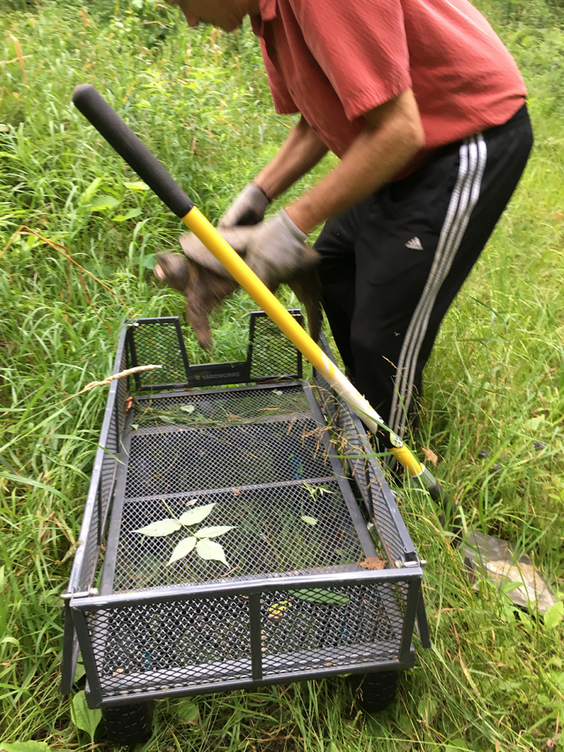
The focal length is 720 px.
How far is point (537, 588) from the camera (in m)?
1.513
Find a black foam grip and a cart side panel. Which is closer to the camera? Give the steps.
Black foam grip: at (131, 148), depth ~ 114.0 cm
Cart side panel: at (97, 506), depth ~ 129.6 cm
Compare the depths: 114.0 < 129.6
Closer to the camera: black foam grip
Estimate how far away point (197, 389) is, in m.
1.913
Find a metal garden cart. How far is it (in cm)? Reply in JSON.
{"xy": [266, 541], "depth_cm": 144.5}
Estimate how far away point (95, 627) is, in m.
1.113
